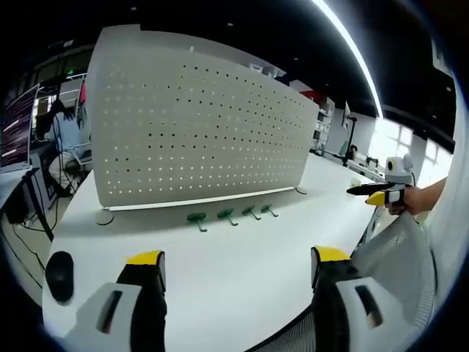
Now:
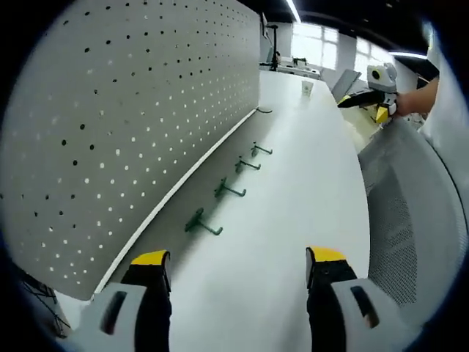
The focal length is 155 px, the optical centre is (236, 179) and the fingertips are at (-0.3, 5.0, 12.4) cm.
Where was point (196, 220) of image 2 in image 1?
[196, 218]
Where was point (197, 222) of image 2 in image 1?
[196, 219]
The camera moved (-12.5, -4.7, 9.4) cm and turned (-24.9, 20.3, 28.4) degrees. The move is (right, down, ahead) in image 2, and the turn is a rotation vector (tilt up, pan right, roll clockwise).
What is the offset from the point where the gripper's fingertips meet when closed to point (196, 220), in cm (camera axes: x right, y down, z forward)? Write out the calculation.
In image 1: (196, 218)
Lens distortion: small
Corrected for the turn = (196, 218) rotated by (24.9, -20.3, -28.4) degrees = (144, 183)
Shift in x = 144 - 196 = -52 px
Pixels from centre = 144 - 236 = -92 px
Depth = (focal length × move right - pixels from centre × move ahead) / shift = (155 × (-12.5) - (-92) × 9.4) / (-52) = (-1937.5 - (-864.8)) / (-52) = -1072.7 / (-52) = 20.6 cm
Right of the camera ≈ -5.7 cm
Down from the camera ≈ 5.6 cm
From the fingertips = (right, down, depth) - fingertips = (-5.7, 5.6, 20.6) - (-0.3, 5.0, 12.4) = (-5.4, 0.6, 8.2) cm
Between the fingers? no
